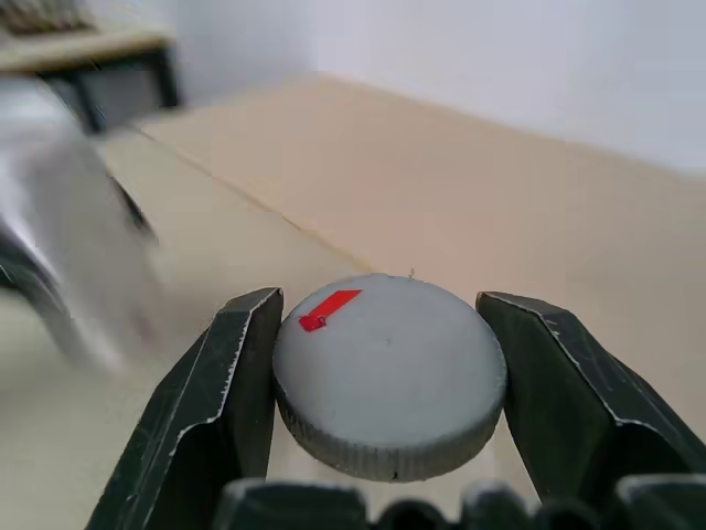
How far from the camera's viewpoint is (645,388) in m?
0.06

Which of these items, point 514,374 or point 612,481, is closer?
point 612,481

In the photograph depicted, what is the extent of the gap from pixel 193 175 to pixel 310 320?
20.39 inches

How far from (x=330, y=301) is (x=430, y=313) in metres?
0.02

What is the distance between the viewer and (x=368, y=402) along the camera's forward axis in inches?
2.93

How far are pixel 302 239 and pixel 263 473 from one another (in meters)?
0.36

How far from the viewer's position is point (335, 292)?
0.10 meters

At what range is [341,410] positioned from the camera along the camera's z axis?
73mm

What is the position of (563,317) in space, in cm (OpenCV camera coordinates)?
(3.9, 1.0, 7.7)

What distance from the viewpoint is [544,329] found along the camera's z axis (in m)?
0.07

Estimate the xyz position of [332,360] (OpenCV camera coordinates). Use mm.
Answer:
(-2, 18, 81)

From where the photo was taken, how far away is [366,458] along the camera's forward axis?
0.227 feet

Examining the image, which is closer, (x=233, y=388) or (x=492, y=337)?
(x=233, y=388)

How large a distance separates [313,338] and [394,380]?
1.8 cm

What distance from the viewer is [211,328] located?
76 millimetres

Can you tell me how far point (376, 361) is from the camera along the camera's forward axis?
0.264ft

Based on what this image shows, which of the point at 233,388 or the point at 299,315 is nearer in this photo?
the point at 233,388

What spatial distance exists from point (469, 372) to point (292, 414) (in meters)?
0.03

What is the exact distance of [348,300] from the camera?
0.311ft

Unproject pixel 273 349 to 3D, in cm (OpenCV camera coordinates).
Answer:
(-1.5, 1.7, 8.9)

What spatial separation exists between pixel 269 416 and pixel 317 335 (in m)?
0.02
